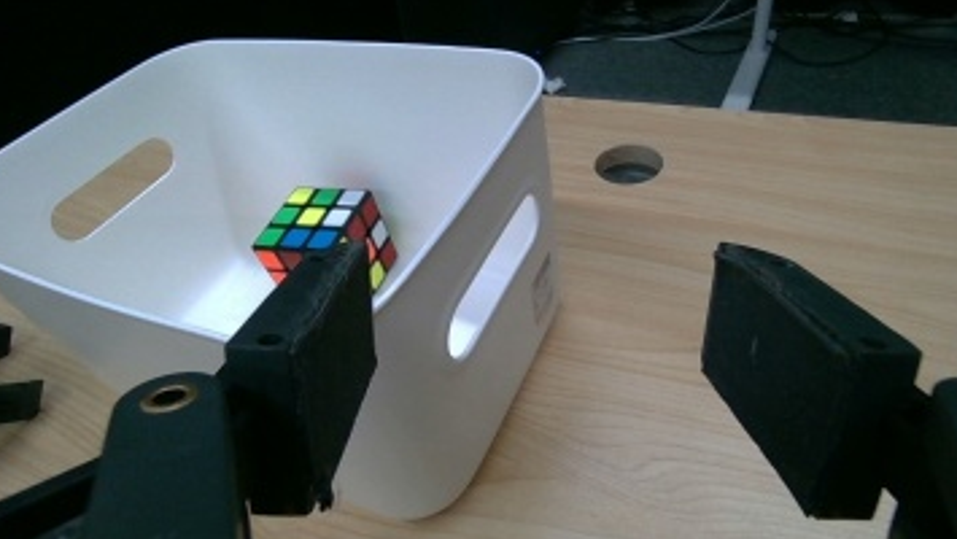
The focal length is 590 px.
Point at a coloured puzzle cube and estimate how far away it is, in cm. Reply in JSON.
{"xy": [327, 216], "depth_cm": 34.6}
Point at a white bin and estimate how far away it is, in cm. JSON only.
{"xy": [408, 122], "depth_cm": 32.7}
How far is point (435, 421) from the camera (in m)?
0.22
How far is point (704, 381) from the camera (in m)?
0.30
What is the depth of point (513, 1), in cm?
162.6
